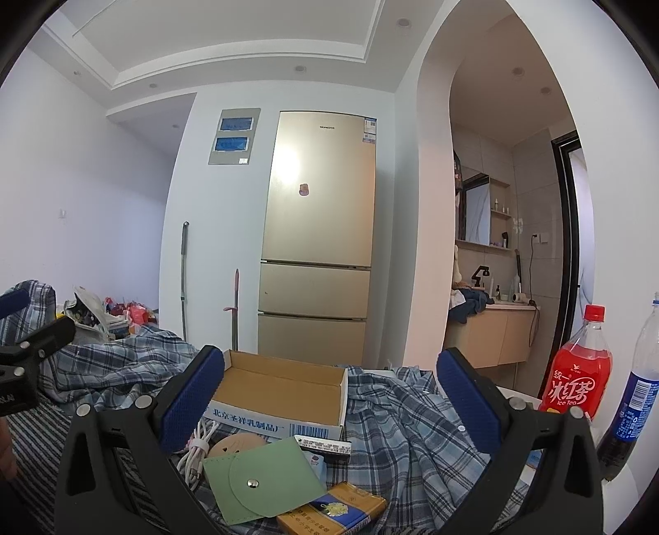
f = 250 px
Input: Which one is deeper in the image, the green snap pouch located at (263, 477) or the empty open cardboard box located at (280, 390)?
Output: empty open cardboard box
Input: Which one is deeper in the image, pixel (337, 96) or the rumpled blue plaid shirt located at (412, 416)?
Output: pixel (337, 96)
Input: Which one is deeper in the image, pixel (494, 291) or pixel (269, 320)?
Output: pixel (494, 291)
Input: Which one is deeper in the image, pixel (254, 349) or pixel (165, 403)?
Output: pixel (254, 349)
